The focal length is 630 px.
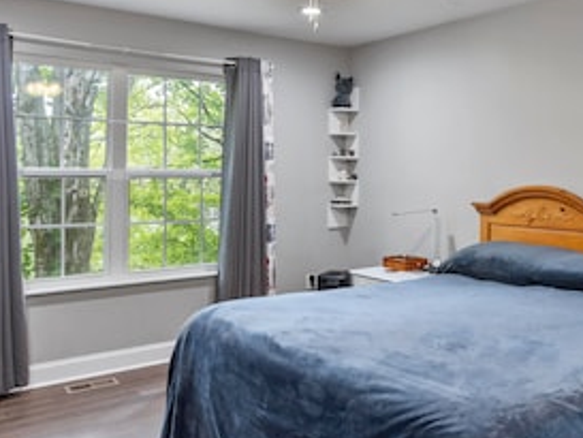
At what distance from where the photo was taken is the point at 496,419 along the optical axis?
62.3 inches

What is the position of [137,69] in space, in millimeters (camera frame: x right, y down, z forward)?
(-1026, -1062, 4721)

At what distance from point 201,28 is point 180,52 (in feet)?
0.82

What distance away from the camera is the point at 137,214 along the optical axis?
16.0 ft

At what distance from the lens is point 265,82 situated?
16.2 feet

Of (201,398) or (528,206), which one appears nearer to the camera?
(201,398)

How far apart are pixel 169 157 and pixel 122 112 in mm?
448

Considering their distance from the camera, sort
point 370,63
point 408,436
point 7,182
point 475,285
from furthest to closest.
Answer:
point 370,63
point 7,182
point 475,285
point 408,436

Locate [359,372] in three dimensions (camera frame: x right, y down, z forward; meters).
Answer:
(0.23, 0.48, 2.04)

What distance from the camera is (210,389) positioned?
278 cm

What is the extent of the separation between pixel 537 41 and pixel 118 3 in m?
2.73

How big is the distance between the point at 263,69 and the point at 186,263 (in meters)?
1.57

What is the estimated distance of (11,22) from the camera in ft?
14.2

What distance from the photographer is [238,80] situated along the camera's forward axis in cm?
485

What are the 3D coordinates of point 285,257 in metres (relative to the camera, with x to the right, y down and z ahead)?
(-0.01, 0.30, 5.34)

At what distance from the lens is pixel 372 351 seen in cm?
221

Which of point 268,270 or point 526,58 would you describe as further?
point 268,270

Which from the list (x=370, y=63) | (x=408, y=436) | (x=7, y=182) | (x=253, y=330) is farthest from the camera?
(x=370, y=63)

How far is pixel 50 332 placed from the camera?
458 cm

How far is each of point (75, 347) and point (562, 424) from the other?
12.2ft

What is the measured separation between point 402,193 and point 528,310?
2381 millimetres

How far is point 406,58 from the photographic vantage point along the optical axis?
16.0 ft

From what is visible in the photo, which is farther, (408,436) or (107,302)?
(107,302)
